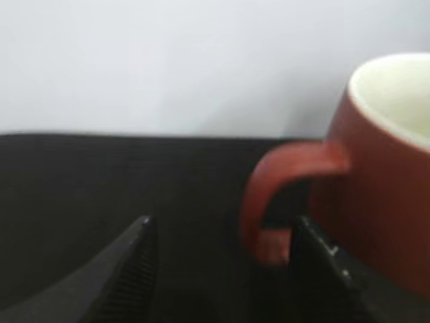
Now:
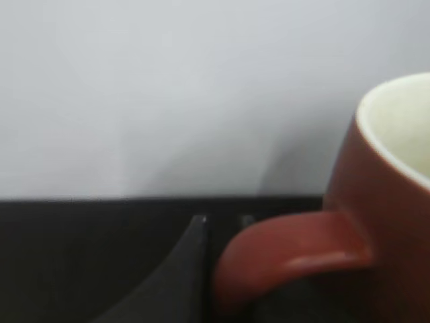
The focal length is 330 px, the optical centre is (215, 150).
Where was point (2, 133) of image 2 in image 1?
[67, 77]
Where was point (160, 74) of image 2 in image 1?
[196, 31]
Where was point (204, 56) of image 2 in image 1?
[233, 17]
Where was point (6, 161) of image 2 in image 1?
[68, 101]
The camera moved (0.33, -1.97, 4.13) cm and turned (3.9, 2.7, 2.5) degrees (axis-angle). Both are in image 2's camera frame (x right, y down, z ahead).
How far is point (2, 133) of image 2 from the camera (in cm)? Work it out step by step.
Same point in image 1: (67, 77)
Lens distortion: small
Without the rotation = (67, 77) rotated by (-3.9, -2.7, -2.5) degrees = (47, 106)
Shift in x = 47 - 2 = 45 px
Pixels from centre = 47 - 215 = -168 px
Depth = (focal length · move right - pixels from centre · move ahead) / shift = (330 · 0.33 - (-168) · 4.13) / 45 = (108.9 - (-693.84)) / 45 = 802.74 / 45 = 17.8 cm
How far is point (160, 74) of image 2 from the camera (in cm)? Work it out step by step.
Same point in image 1: (196, 31)
Lens distortion: small
Without the rotation = (196, 31) rotated by (-3.9, -2.7, -2.5) degrees = (176, 57)
Shift in y = 57 - 74 = -17 px
Pixels from centre = 57 - 150 = -93 px
Depth = (focal length · move down - pixels from centre · move ahead) / shift = (330 · (-1.97) - (-93) · 4.13) / (-17) = (-650.1 - (-384.09)) / (-17) = -266.01 / (-17) = 15.6 cm
